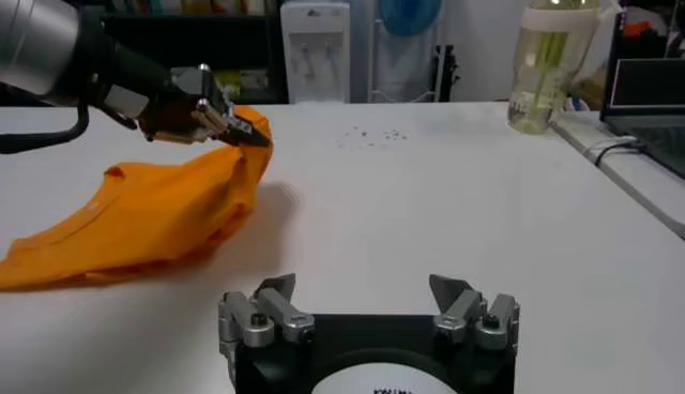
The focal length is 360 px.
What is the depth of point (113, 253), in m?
0.374
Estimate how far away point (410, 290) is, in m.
0.328
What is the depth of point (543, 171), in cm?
50.3
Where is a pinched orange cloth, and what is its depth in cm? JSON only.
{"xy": [163, 212], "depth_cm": 41.7}
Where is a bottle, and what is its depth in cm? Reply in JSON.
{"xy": [560, 23], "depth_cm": 50.2}
